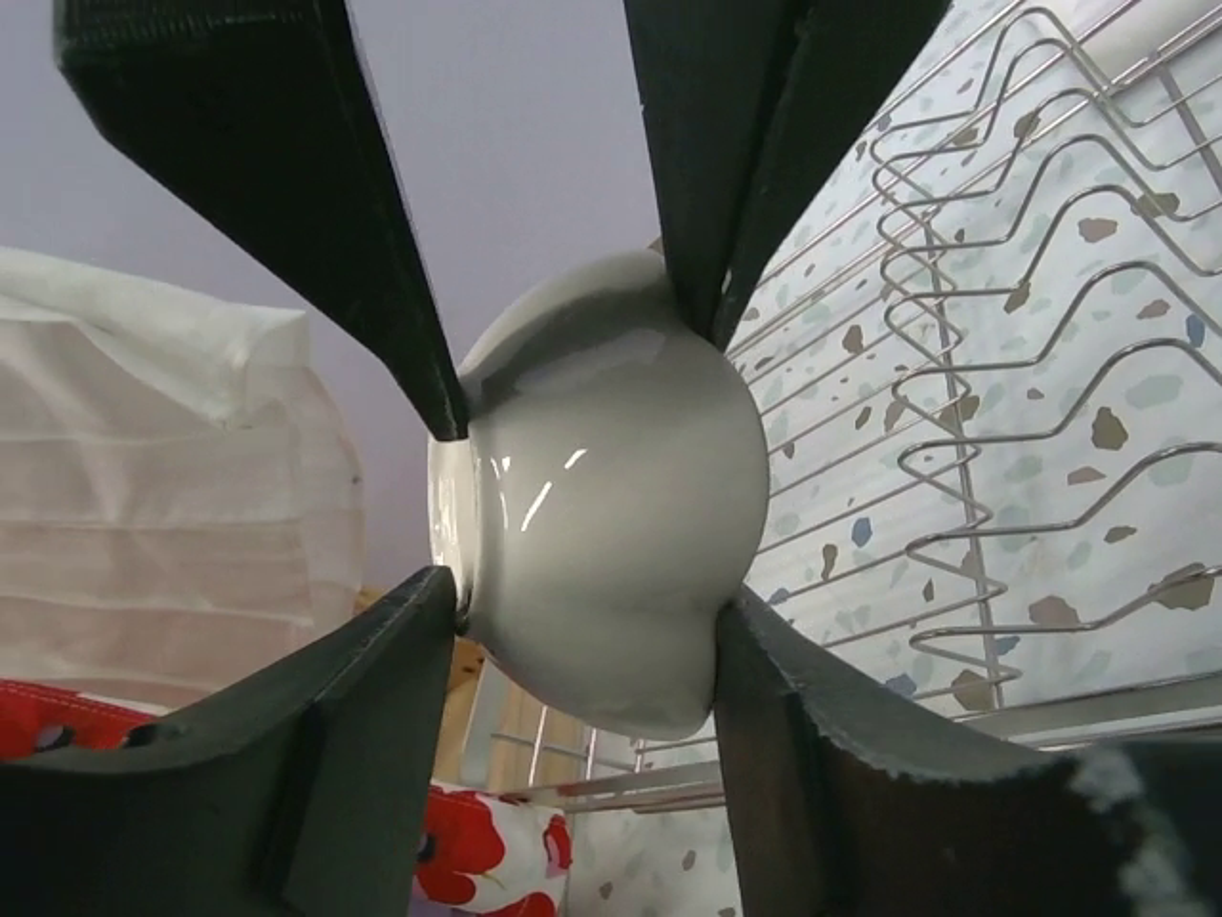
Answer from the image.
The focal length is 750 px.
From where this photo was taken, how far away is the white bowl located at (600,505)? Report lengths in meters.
roughly 0.114 meters
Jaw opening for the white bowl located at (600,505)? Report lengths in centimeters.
roughly 5.2 centimeters
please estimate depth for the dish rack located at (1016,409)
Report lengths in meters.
roughly 0.317 meters
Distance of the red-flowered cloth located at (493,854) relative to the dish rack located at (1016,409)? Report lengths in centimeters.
roughly 27.7 centimeters
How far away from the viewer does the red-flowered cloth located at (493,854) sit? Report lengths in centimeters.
roughly 27.1 centimeters
